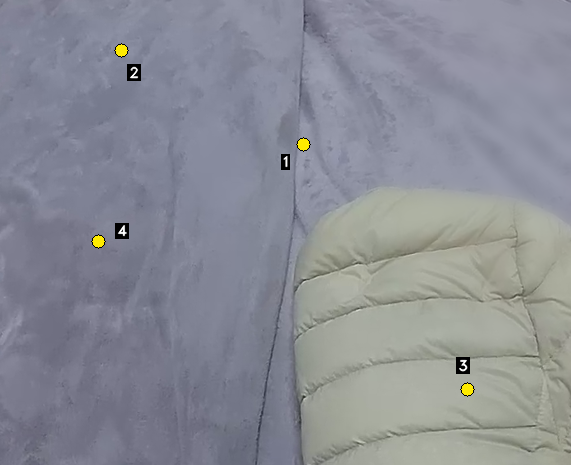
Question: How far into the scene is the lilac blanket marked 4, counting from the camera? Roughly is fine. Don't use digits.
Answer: four hundred sixty-five millimetres

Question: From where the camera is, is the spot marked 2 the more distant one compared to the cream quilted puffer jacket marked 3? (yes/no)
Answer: yes

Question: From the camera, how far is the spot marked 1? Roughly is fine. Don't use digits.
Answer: five hundred twenty-nine millimetres

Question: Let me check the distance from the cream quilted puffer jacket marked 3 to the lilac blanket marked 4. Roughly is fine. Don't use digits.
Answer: three hundred fifty-three millimetres

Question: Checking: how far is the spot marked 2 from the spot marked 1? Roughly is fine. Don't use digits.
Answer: three hundred thirty-five millimetres

